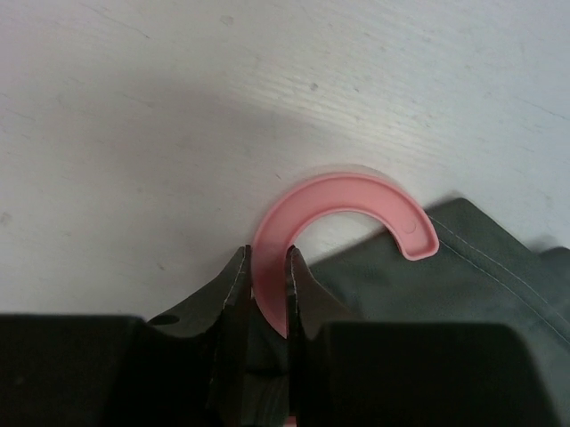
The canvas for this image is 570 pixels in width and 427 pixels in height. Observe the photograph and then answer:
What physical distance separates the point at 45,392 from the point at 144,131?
0.405ft

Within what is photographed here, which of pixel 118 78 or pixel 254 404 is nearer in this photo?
pixel 118 78

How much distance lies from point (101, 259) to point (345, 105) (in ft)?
0.40

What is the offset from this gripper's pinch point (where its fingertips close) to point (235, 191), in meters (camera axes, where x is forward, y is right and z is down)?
(-0.004, -0.014, -0.028)

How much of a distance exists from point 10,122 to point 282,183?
10.9cm

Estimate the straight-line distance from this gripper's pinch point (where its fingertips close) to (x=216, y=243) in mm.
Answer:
24

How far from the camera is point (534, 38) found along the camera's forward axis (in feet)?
0.46

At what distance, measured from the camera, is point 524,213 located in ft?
0.51

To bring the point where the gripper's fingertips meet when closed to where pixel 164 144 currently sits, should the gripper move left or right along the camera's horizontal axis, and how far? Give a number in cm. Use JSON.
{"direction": "left", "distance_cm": 4.2}

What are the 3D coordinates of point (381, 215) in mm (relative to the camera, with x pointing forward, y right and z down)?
(145, 40, -1)

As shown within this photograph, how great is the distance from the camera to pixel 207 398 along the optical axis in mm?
64

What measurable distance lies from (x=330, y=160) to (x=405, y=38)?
0.06m

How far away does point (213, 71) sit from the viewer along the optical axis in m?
0.13

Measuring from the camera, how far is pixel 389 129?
0.14 meters

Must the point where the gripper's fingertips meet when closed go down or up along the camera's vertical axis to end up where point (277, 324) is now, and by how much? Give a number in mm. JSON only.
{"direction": "down", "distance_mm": 29}

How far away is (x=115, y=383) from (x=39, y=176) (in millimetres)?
140

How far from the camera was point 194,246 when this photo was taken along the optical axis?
14.9cm

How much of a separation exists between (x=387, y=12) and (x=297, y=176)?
72 millimetres

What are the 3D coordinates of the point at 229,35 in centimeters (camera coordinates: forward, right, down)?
(13.2, -2.1, -7.0)

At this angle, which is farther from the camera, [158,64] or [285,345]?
[285,345]

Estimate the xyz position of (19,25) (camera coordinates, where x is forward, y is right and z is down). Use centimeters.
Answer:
(12.7, -9.7, -7.1)

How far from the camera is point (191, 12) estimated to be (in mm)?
129

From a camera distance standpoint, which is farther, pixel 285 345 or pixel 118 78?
pixel 285 345

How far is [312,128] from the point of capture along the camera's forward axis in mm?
142

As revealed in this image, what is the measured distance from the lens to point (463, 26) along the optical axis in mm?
136
